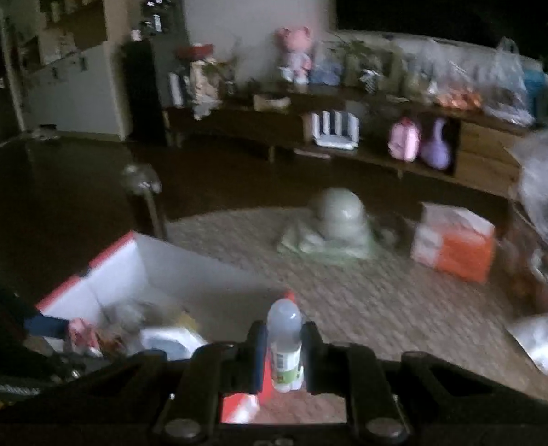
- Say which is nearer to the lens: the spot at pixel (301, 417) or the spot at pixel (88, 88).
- Of the two, the spot at pixel (301, 417) and the spot at pixel (88, 88), the one nearest the camera is the spot at pixel (301, 417).
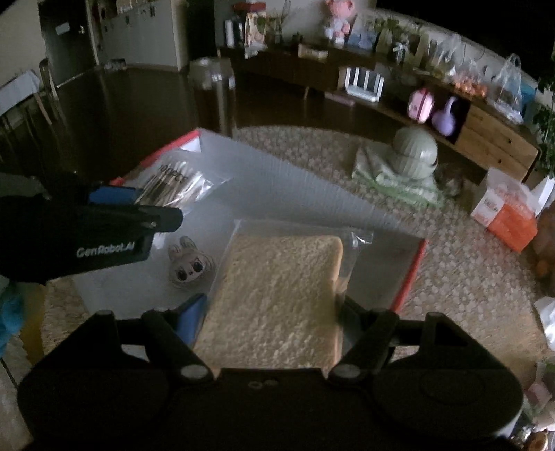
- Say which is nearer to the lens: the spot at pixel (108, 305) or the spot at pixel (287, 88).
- Of the two, the spot at pixel (108, 305) and the spot at pixel (287, 88), the one nearest the camera is the spot at pixel (108, 305).
